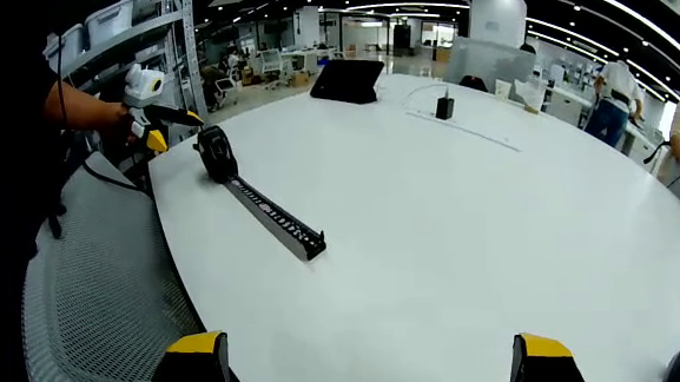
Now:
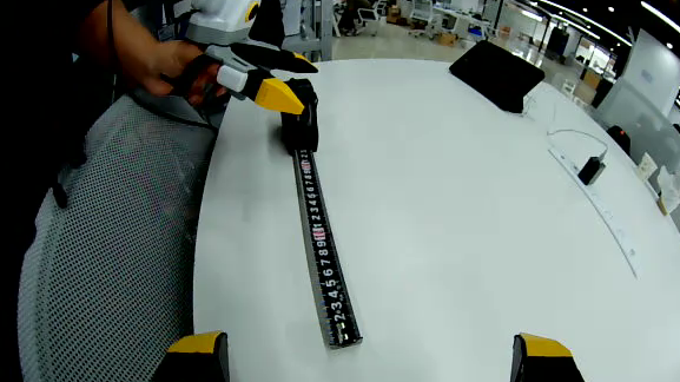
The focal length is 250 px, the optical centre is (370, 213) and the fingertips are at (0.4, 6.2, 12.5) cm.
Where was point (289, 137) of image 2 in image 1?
[215, 171]
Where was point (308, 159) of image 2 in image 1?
[236, 179]
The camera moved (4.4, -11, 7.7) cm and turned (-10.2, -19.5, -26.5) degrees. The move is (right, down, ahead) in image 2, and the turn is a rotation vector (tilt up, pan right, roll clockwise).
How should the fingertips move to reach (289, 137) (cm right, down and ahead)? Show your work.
In image 1: (215, 171)
Lens distortion: too large to triangulate
Estimated depth ≈ 29.8 cm
Right of the camera ≈ -10.4 cm
Down from the camera ≈ -9.7 cm
Offset = (right, down, depth) - fingertips = (-10.4, -9.7, 29.8) - (0.4, 6.2, 12.5) = (-10.8, -15.9, 17.3) cm
Between the fingers? no
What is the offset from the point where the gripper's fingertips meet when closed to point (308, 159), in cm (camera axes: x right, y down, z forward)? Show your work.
In image 1: (236, 179)
Lens distortion: too large to triangulate
Estimated depth ≈ 29.0 cm
Right of the camera ≈ -7.5 cm
Down from the camera ≈ -6.4 cm
Offset = (right, down, depth) - fingertips = (-7.5, -6.4, 29.0) - (0.4, 6.2, 12.5) = (-7.9, -12.6, 16.5) cm
Between the fingers? no
